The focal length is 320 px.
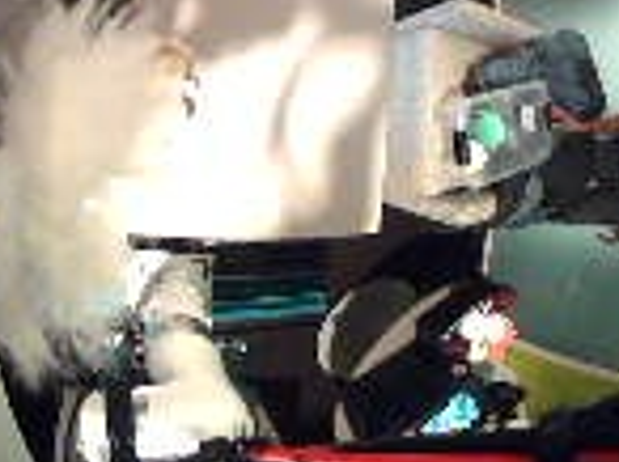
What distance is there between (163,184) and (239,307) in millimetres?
285

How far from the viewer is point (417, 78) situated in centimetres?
106.8

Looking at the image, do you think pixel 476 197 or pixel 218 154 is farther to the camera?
pixel 476 197

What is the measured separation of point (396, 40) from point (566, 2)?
1369 mm

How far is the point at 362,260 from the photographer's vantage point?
1687 mm

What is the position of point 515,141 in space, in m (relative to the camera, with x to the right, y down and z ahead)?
(0.851, -0.285, 1.166)

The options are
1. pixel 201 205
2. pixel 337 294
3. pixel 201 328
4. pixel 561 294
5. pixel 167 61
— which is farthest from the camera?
pixel 561 294

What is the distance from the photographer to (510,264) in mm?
2142

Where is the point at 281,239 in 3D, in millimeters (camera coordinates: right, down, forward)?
(-52, 17, 648)

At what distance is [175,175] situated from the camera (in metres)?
0.490

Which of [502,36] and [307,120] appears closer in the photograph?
[307,120]

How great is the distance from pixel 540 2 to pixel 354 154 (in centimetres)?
208.2

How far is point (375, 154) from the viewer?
24.77 inches

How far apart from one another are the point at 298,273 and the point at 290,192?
0.609 feet

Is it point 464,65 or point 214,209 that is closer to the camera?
point 214,209

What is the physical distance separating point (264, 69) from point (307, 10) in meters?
0.145

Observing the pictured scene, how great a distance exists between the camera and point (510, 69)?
1016 mm

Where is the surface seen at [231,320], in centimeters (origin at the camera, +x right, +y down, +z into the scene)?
(-14.6, 17.9, 65.8)

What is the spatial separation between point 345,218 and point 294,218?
10.5cm

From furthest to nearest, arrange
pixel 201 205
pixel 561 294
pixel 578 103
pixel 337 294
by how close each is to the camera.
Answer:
1. pixel 561 294
2. pixel 337 294
3. pixel 578 103
4. pixel 201 205

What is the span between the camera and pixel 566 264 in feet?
5.933

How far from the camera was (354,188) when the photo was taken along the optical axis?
0.630 meters

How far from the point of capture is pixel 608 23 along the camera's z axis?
1107 mm
